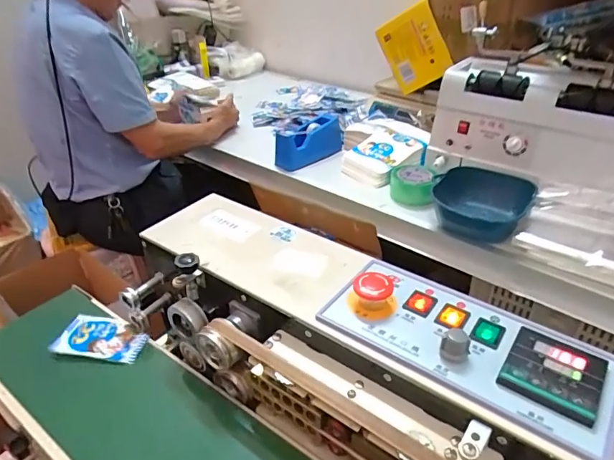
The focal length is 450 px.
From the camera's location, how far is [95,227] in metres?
1.250

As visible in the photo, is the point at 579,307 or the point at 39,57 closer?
the point at 579,307

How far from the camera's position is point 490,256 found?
0.899m

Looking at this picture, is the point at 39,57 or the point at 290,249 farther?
the point at 39,57

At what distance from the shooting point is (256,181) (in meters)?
1.230

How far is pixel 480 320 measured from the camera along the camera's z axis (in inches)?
17.05

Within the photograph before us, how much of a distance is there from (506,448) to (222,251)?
1.126 ft

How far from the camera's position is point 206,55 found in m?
1.926

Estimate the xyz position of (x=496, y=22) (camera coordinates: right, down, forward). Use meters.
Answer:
(0.472, -0.516, 1.122)

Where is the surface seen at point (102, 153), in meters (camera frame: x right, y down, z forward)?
(-0.502, -0.187, 1.106)

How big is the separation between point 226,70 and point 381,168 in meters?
1.144

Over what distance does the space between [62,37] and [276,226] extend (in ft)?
2.392

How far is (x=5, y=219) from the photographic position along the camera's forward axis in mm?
1834

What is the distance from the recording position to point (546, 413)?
351 millimetres

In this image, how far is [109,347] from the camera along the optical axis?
1.762 ft

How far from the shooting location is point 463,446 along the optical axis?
1.097 feet

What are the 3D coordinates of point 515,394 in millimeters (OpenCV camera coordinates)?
(169, 134, 366)

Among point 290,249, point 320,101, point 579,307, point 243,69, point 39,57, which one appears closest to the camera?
point 290,249

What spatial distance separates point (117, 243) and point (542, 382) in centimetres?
116.5

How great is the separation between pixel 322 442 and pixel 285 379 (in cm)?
8.4

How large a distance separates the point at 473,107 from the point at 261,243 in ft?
2.397

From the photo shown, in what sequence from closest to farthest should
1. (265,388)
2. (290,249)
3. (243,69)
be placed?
(265,388) < (290,249) < (243,69)

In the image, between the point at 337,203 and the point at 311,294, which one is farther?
the point at 337,203
